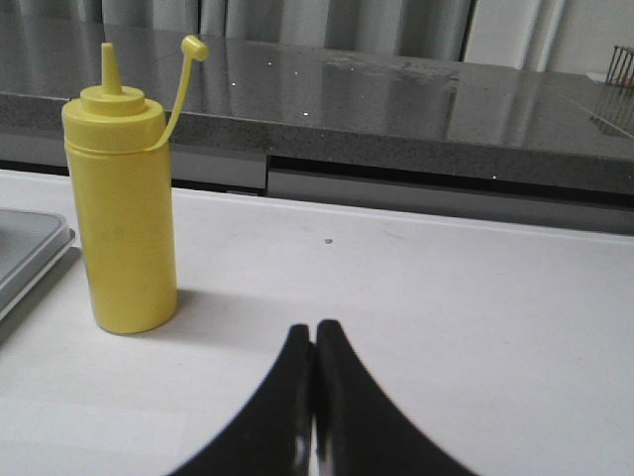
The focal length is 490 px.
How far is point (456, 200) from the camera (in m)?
0.591
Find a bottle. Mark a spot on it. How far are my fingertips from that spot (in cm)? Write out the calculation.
Where the fingertips would meet: pixel (326, 360), depth: about 11.7 cm
Bottle: pixel (120, 213), depth: about 32.3 cm
Forward = object depth - fingertip depth = 32.3 - 11.7 = 20.6 cm
Right of the fingertips: about -13.0 cm
Down from the fingertips: about -4.0 cm
Distance = sqrt(forward^2 + right^2 + down^2) = sqrt(20.6^2 + (-13.0)^2 + (-4.0)^2) = 24.7 cm
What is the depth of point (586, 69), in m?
1.072
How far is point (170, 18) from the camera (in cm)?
109.4
